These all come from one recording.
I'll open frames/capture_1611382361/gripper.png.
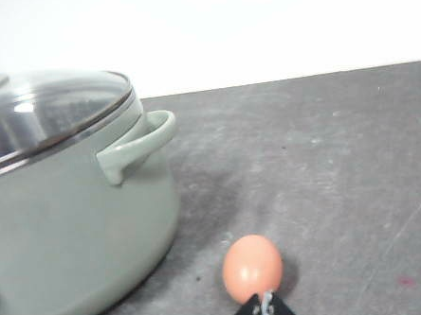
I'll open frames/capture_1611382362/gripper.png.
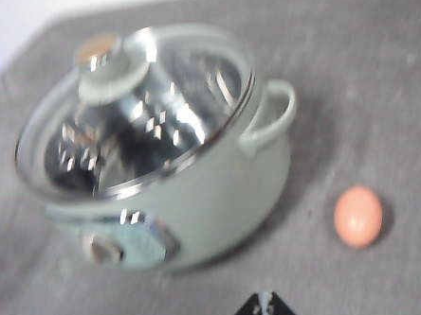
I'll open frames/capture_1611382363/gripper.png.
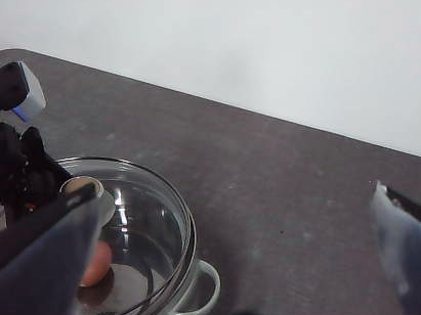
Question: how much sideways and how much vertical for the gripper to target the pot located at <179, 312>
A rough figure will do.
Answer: 57 mm to the left; 290 mm down

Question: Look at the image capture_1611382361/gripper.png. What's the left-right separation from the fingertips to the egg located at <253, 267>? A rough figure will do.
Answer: 7 mm to the left

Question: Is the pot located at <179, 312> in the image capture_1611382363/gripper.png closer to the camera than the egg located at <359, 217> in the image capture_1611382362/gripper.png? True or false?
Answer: false

